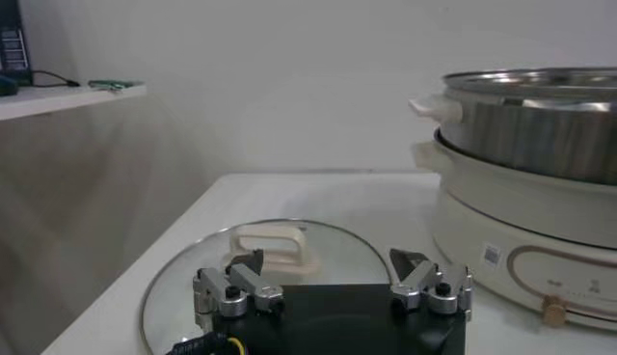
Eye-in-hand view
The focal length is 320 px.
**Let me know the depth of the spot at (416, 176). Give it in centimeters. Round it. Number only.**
68

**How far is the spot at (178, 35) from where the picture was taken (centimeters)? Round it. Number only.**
65

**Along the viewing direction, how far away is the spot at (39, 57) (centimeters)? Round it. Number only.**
69

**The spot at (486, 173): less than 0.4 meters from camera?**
yes

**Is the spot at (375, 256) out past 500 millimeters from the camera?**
no

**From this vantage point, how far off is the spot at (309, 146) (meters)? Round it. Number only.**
0.71

